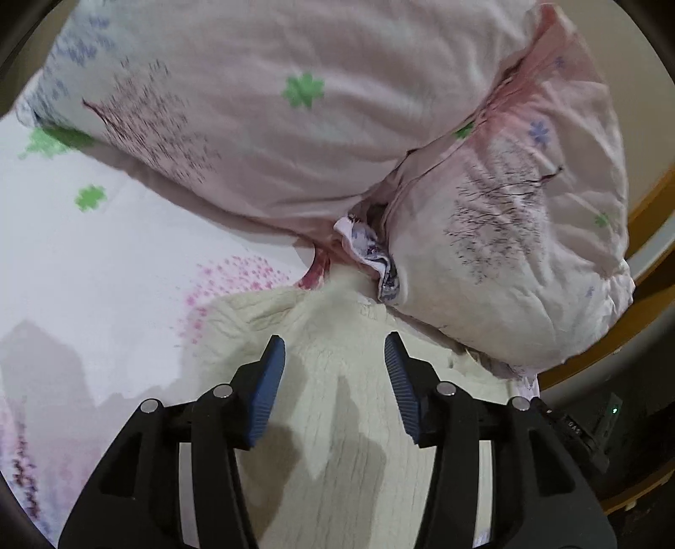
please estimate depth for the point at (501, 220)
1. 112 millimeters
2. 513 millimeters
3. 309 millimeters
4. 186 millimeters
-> 4.
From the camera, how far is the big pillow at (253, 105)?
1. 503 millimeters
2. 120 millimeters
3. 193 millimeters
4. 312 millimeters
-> 2.
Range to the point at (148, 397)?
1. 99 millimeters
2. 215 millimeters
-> 1.
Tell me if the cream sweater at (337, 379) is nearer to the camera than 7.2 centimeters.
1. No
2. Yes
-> 1.
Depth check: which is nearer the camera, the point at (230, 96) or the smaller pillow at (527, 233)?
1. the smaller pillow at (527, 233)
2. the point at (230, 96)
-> 2.
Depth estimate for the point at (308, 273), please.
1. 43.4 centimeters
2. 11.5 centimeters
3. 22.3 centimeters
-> 3.
